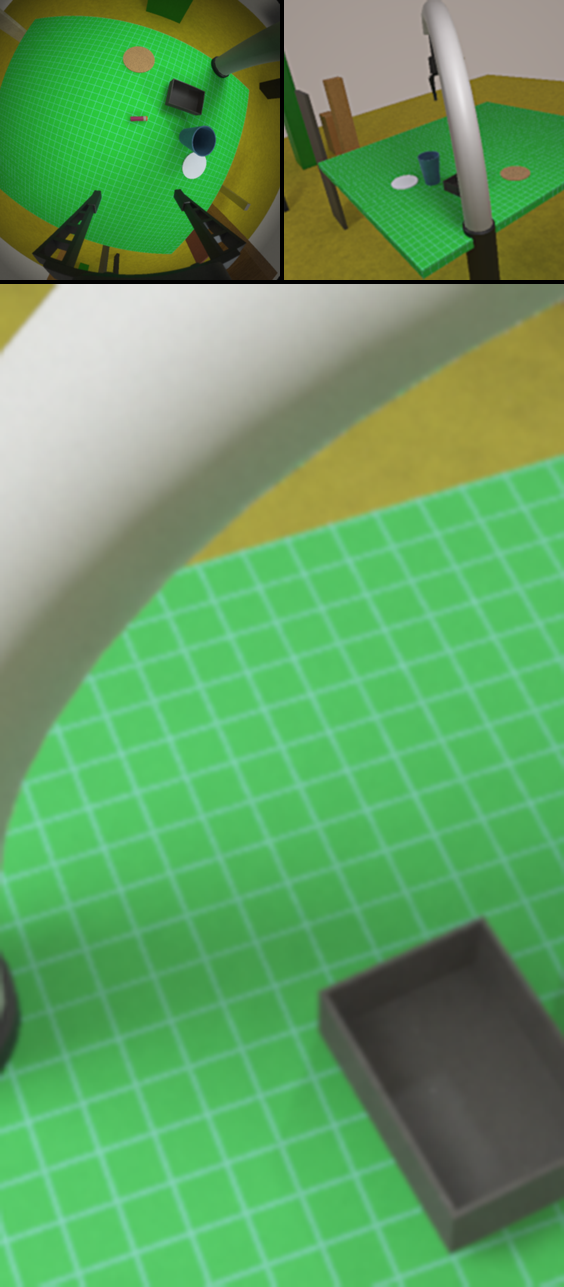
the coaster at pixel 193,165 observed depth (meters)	0.414
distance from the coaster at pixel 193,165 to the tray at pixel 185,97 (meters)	0.231
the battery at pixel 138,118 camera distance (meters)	0.363
